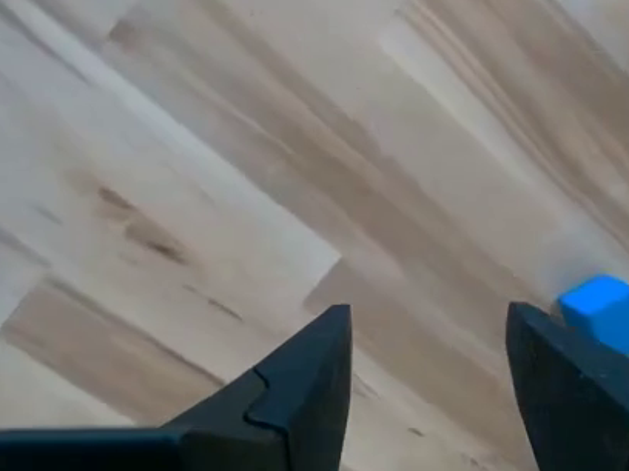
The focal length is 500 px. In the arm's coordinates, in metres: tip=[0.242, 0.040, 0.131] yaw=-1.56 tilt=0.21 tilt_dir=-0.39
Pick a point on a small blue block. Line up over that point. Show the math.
Small blue block: pixel (602, 307)
Going straight down, the gripper lands at: (382, 228)
Gap right in the image ≈ 0.108 m
Gap up in the image ≈ -0.037 m
Image right, in the arm's axes = (cos(yaw), sin(yaw)) = (cos(-1.56), sin(-1.56)) = (0.011, -1.000)
Image up, in the arm's axes = (-sin(yaw), cos(yaw)) = (1.000, 0.011)
Move = gap right * image right + gap up * image up = 0.108 * (0.011, -1.000) + (-0.037) * (1.000, 0.011) = (-0.036, -0.108) m
Goal = tip + move = (0.242, 0.040) + (-0.036, -0.108) = (0.206, -0.068) m
Length of the move = sqrt((-0.036)^2 + (-0.108)^2) = 0.114 m
Lined up already (within 0.02 m)? 0.114 >= 0.02, so no
